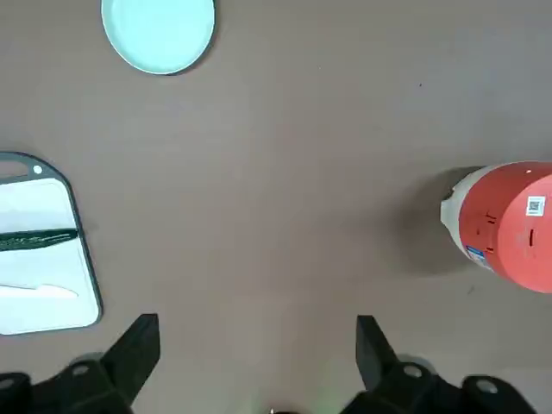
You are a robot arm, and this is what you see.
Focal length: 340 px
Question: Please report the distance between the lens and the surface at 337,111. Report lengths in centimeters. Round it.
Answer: Roughly 58 centimetres.

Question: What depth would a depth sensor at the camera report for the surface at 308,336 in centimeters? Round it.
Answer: Looks like 67 centimetres.

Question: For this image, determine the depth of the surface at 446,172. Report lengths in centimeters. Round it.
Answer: Somewhere near 59 centimetres.

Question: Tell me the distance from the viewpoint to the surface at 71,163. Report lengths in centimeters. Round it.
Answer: That's 61 centimetres.

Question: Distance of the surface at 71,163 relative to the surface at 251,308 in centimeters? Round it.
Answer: 43 centimetres

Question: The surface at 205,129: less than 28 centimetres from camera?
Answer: nope

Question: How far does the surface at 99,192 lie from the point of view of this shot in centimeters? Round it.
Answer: 62 centimetres or so.

